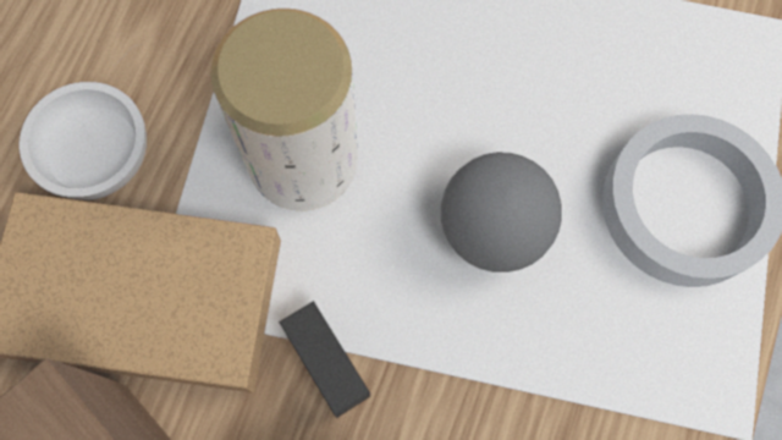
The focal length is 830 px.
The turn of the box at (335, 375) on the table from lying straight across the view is 58°.
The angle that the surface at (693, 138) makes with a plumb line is 0°.
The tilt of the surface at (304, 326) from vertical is 90°.
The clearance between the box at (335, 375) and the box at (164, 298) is 0.010m.
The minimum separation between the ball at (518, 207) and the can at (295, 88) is 0.054m.
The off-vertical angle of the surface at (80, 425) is 90°.
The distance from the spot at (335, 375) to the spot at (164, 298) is 0.101m.
